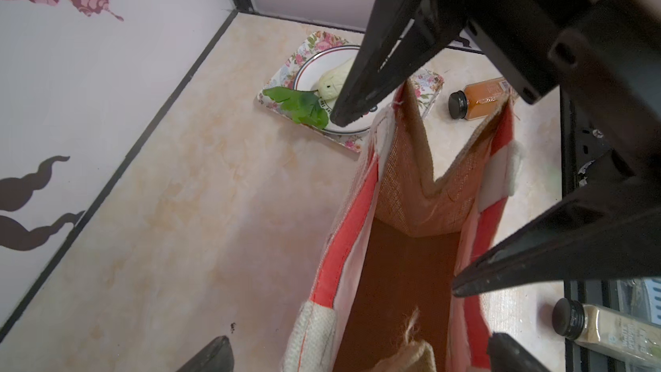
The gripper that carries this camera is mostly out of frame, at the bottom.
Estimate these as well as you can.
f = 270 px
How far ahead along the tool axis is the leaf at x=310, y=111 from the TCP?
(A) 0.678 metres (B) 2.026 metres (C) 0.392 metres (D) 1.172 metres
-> (C) 0.392 metres
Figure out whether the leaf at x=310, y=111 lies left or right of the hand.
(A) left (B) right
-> (A) left
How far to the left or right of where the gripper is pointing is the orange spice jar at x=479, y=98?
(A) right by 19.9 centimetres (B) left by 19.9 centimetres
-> (A) right by 19.9 centimetres
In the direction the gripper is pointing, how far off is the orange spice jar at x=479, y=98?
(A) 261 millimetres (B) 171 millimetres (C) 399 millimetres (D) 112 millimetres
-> (C) 399 millimetres
